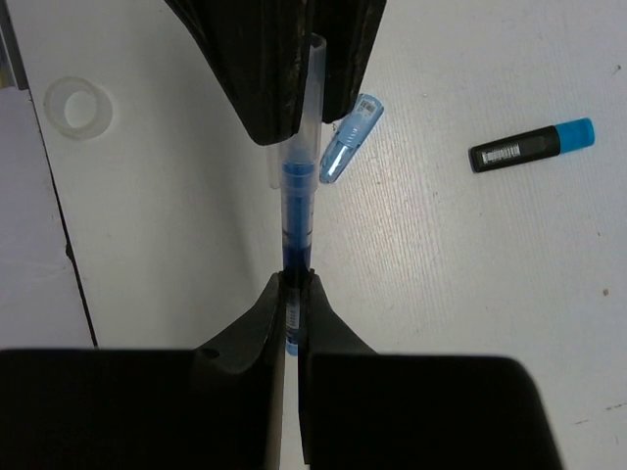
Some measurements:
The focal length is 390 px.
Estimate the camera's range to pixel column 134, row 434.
1.2 in

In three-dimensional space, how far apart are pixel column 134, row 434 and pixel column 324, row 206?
12.9 in

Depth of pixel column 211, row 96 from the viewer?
13.7 in

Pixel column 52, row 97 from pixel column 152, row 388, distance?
15.5 in

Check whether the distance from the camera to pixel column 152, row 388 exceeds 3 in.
no

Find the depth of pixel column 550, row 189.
13.9 in

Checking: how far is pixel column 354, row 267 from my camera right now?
14.1 in

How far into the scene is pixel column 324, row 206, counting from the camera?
13.9 in

